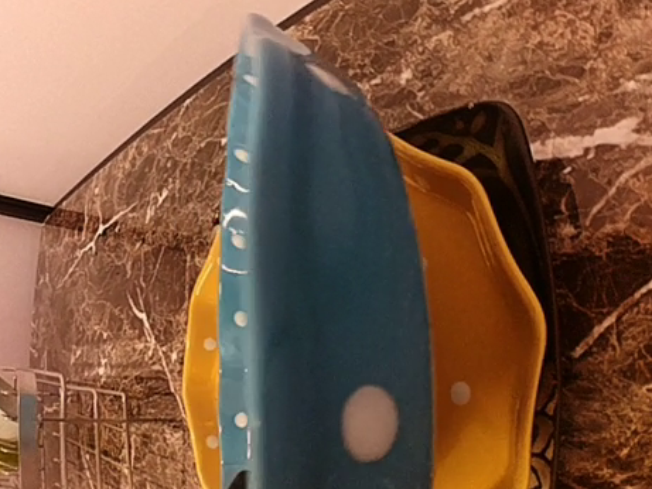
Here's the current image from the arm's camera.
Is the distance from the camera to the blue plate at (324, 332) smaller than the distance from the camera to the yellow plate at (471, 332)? Yes
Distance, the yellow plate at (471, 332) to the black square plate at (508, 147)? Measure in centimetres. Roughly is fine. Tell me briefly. Around 7 cm.
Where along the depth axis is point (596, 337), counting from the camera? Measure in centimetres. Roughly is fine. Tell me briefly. About 15 cm.
